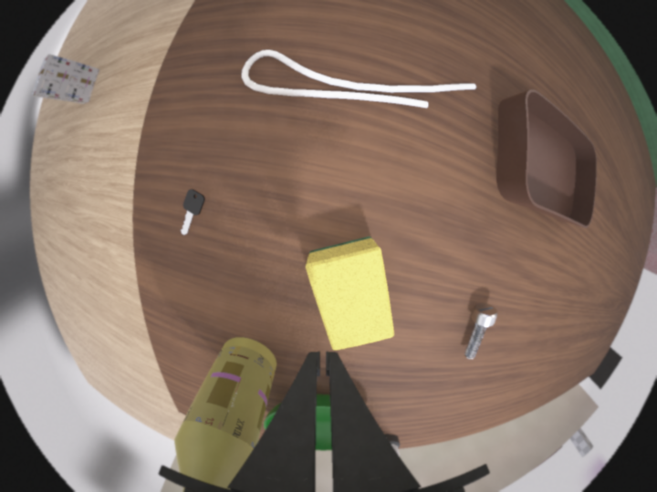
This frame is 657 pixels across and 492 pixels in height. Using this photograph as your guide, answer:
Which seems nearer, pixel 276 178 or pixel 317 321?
pixel 276 178

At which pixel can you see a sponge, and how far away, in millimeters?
(351,292), 161 millimeters

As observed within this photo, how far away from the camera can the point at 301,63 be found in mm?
143

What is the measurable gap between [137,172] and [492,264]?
15.78 inches

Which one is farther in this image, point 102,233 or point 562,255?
point 102,233

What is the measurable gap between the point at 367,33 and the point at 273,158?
152mm

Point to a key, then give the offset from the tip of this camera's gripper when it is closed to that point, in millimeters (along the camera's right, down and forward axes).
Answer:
[192,208], offset (-123, -104, 48)

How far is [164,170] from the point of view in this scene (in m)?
0.17

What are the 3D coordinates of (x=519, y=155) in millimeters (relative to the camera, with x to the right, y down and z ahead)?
(171, -81, 131)

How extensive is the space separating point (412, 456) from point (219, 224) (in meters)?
0.71

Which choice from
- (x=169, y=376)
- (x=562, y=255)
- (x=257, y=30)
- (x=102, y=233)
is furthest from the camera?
(x=102, y=233)

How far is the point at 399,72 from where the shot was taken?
0.14 meters

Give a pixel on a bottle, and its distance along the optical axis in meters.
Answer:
(226, 413), 0.124 meters

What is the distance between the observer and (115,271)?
3.866 ft

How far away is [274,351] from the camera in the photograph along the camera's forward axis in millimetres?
222

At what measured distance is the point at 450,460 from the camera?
1.117ft

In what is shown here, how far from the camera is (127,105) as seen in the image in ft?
2.75

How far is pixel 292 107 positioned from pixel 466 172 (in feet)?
0.54

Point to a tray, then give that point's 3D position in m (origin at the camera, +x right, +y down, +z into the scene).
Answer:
(545,159), at (0.260, -0.104, 0.156)

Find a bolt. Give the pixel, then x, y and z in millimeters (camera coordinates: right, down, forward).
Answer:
(483, 318), at (164, 77, 184)

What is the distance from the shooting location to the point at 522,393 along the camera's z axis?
0.958ft

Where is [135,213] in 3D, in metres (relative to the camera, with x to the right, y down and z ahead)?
(-0.215, -0.036, 0.177)
